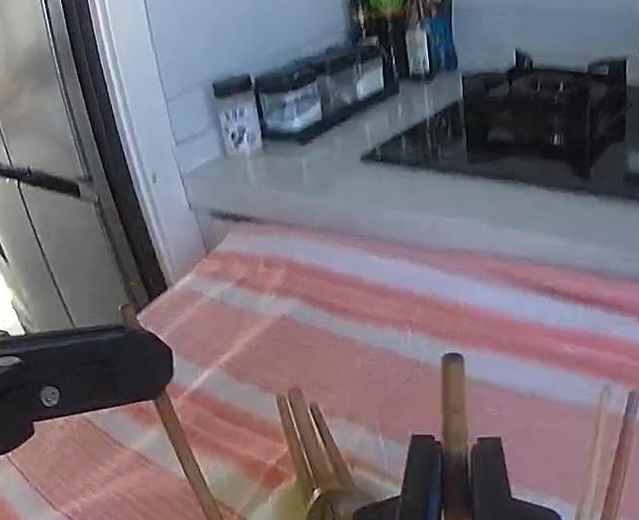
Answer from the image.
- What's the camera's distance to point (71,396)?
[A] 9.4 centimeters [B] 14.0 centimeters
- B
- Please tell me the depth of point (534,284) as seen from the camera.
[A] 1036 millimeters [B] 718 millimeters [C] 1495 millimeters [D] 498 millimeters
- D
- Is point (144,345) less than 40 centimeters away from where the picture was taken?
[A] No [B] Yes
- B
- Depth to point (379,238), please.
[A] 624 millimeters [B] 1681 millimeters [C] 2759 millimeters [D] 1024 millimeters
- A
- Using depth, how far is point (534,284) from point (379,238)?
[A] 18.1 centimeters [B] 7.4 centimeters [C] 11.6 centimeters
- A
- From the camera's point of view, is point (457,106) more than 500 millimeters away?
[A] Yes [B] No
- A
